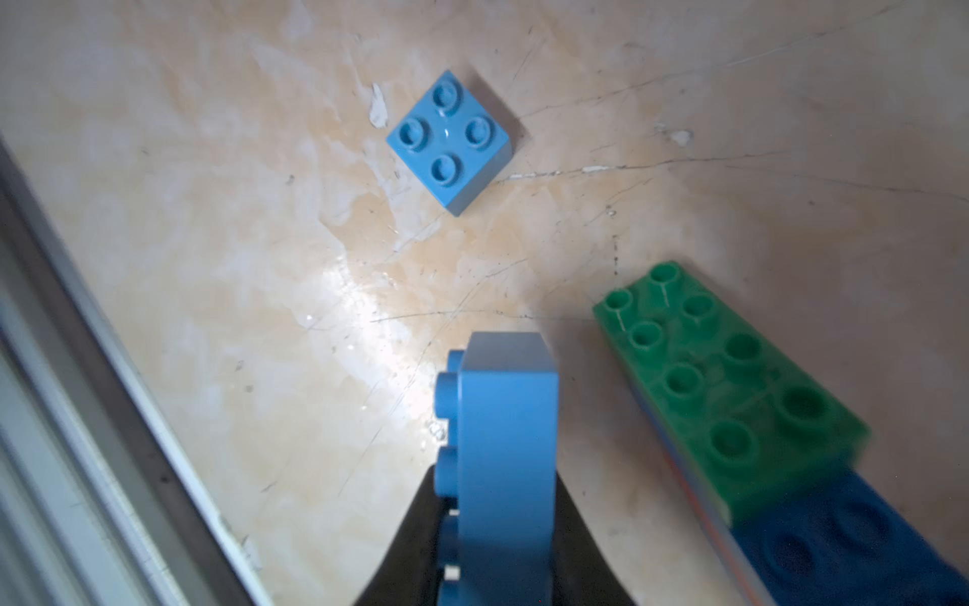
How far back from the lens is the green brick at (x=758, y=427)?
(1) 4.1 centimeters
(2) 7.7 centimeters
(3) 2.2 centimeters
2
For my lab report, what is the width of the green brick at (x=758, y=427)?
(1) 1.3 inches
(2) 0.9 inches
1
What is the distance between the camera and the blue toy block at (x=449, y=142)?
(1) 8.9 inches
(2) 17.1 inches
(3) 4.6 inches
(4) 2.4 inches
3
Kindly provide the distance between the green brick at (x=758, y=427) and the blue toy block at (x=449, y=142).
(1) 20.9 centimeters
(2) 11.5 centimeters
2
